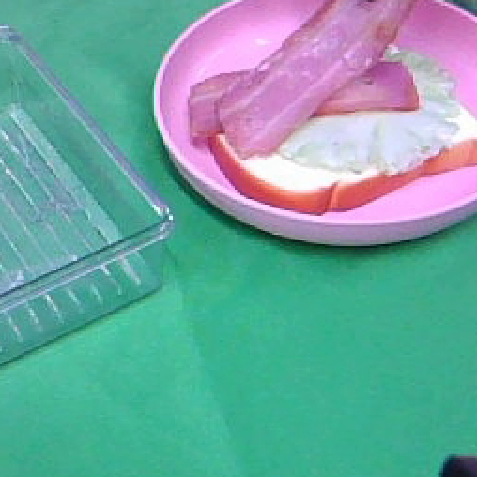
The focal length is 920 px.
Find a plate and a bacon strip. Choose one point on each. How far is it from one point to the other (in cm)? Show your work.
Plate: at (246, 29), depth ≈ 57.3 cm
Bacon strip: at (352, 29), depth ≈ 49.3 cm
Difference in the image plane ≈ 5.4 cm
Depth difference = 57.3 - 49.3 = 8.0 cm
Total distance = √(difference in the image plane² + depth difference²) = √(5.4² + 8.0²) = 9.7 cm
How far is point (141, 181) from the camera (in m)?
0.444
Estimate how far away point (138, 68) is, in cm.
58.3
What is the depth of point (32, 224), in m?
0.497
